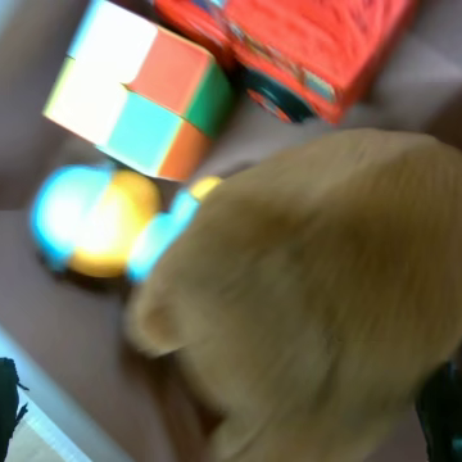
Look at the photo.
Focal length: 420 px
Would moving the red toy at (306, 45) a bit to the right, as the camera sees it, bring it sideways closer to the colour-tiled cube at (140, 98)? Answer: no
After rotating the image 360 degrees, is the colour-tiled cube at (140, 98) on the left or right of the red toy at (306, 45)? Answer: left
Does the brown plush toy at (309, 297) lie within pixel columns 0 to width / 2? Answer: no
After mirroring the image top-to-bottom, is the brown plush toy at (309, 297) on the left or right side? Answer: right
